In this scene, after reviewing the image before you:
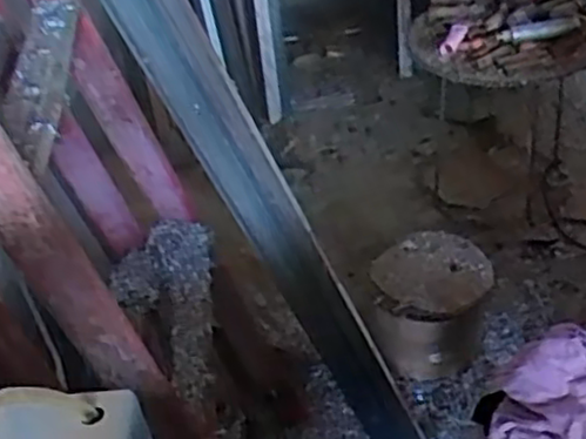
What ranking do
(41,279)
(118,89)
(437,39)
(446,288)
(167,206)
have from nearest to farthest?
(41,279) → (118,89) → (167,206) → (446,288) → (437,39)

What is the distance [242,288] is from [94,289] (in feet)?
3.207

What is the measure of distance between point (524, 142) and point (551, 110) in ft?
0.644

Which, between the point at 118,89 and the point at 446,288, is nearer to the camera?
the point at 118,89

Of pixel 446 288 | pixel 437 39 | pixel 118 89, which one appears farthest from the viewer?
pixel 437 39

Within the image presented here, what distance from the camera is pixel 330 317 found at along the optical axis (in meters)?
1.158

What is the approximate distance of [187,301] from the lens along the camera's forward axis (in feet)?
3.823

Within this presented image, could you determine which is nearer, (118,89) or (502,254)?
(118,89)

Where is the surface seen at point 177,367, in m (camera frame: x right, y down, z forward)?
(-0.146, 0.189, 1.043)

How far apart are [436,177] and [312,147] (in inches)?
16.51

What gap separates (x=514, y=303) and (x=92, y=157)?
105.3cm

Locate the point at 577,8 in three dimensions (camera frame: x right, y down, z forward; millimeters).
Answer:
(670, -497, 1913)

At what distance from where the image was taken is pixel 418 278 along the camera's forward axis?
1.622 metres

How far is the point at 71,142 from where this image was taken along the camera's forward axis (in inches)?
44.23

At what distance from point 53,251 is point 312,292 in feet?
1.573

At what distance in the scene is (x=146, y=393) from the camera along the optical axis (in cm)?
85.4

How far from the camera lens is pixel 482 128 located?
2409 mm

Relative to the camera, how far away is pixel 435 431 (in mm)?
1545

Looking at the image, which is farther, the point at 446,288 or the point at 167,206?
the point at 446,288

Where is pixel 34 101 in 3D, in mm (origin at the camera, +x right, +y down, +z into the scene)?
(-257, -118, 820)

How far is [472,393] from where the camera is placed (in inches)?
63.52

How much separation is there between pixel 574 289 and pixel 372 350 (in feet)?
2.614

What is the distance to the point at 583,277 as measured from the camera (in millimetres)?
1852
